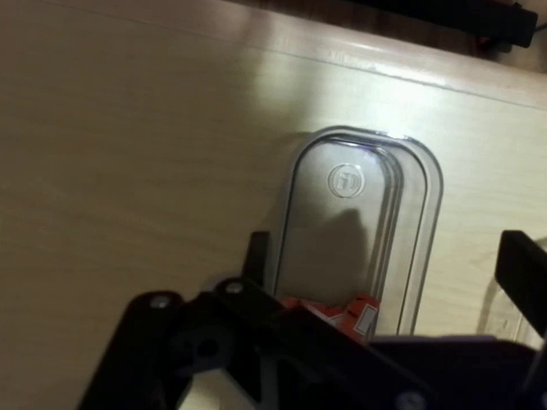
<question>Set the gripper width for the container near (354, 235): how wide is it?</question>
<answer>0.100 m</answer>
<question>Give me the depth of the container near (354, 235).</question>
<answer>0.268 m</answer>
